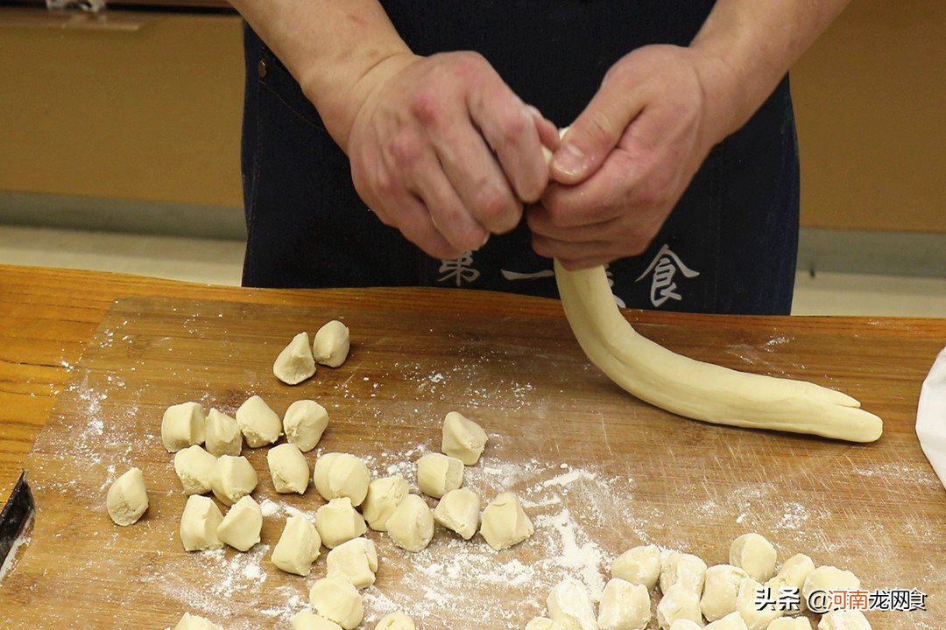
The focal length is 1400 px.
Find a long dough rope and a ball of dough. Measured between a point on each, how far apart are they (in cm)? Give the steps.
Long dough rope: pixel (697, 376), depth ≈ 77.0 cm
Ball of dough: pixel (297, 546), depth ≈ 68.8 cm
Difference across the image ≈ 22.4 cm
Depth difference = 77.0 - 68.8 = 8.2 cm
Straight-line distance = sqrt(difference across the image^2 + depth difference^2) = sqrt(22.4^2 + 8.2^2) = 23.9 cm
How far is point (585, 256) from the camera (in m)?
0.707
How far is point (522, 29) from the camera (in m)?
0.796
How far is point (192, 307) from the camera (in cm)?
84.5
